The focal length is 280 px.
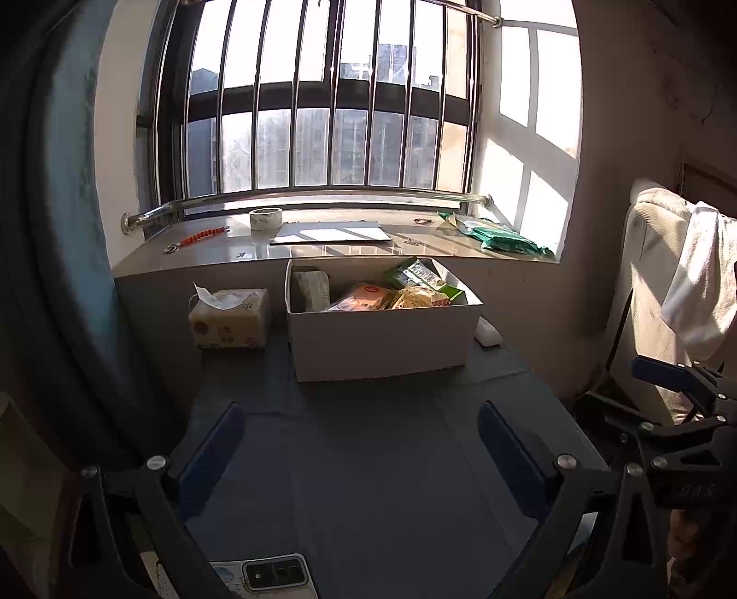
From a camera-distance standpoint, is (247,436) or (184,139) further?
(184,139)

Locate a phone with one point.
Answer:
[275, 574]

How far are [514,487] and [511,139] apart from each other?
3.487 ft

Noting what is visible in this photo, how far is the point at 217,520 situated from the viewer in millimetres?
215

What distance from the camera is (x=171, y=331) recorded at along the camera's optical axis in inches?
21.31

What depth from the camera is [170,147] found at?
27.90 inches

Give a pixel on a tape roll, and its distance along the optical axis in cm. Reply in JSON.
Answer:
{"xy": [266, 218], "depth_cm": 71.3}

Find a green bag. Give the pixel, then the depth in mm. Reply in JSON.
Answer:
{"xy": [500, 237], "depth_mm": 675}

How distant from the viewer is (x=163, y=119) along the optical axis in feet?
1.939

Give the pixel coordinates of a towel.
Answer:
[700,281]

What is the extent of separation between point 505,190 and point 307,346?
897 mm

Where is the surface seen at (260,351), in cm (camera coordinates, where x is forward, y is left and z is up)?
(46.4, 17.8, -5.5)

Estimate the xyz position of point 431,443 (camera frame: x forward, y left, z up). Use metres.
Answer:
(0.327, -0.085, -0.155)

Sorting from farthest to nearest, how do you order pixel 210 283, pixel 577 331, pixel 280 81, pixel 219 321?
pixel 577 331 > pixel 280 81 > pixel 210 283 > pixel 219 321

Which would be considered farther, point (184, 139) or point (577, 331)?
point (577, 331)

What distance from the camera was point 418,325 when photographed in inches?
15.41

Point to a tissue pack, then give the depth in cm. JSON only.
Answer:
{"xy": [231, 318], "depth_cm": 42.7}

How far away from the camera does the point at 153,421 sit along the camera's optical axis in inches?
21.50

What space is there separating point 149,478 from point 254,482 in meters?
0.258

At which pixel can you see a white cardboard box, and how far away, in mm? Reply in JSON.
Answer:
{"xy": [378, 339], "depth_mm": 391}

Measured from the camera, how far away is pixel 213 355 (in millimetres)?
446

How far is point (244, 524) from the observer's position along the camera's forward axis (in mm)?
218

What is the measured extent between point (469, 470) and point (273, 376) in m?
0.310
